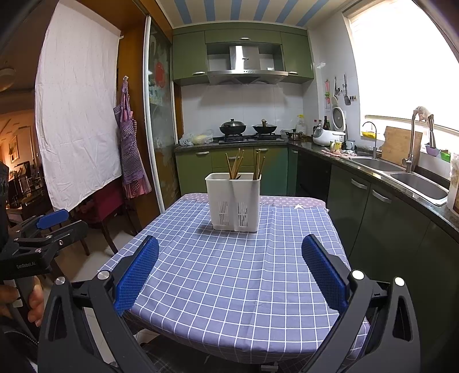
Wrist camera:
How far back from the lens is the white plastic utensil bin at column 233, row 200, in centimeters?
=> I'd estimate 46.1 cm.
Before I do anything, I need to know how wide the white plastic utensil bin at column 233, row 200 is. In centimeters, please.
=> Looks like 13.5 cm.
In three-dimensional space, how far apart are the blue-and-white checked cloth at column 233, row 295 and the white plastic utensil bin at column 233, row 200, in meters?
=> Best guess: 0.243 m.
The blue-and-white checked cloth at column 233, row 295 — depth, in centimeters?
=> I'd estimate 29.1 cm.
